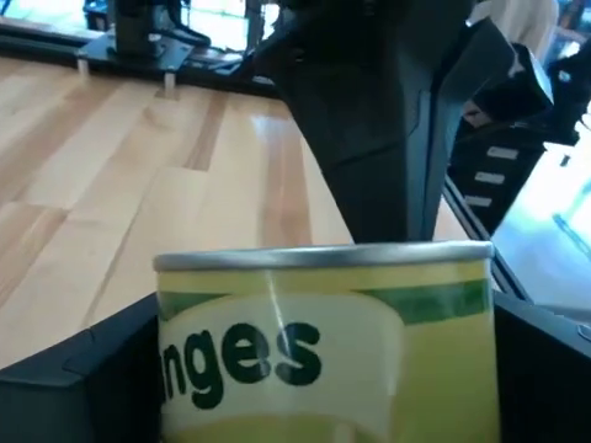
Q: gap between jaw tips and the can?
A: 5 centimetres.
